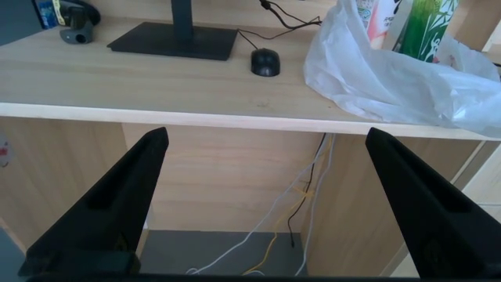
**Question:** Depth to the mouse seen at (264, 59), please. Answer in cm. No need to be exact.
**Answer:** 43 cm

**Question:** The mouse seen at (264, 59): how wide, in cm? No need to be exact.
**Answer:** 5 cm

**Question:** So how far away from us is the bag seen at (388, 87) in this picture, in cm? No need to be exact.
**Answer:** 31 cm

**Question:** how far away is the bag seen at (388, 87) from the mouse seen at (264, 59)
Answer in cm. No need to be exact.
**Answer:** 20 cm

